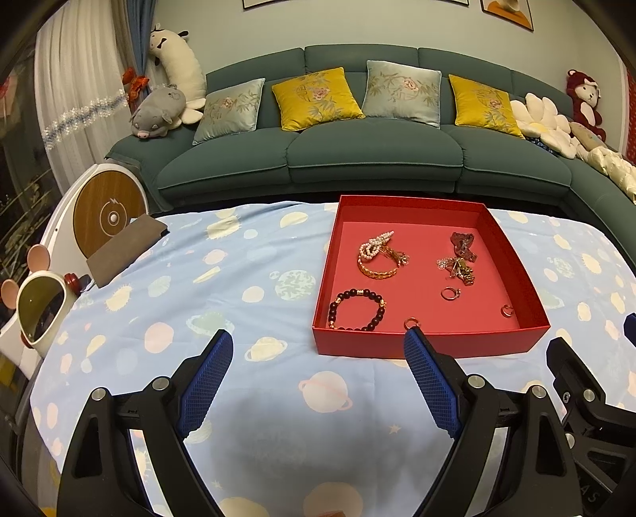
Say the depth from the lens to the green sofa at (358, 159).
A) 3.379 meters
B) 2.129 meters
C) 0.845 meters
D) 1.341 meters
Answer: C) 0.845 meters
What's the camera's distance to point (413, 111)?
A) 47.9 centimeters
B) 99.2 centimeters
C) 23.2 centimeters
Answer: B) 99.2 centimeters
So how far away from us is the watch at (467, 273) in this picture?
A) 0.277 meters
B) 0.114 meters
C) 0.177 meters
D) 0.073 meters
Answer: A) 0.277 meters
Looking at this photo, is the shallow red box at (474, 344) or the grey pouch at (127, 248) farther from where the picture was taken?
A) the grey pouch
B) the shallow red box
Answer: A) the grey pouch
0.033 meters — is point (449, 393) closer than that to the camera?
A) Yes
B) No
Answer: B) No
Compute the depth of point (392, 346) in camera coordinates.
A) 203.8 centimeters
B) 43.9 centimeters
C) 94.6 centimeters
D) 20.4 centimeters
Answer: D) 20.4 centimeters
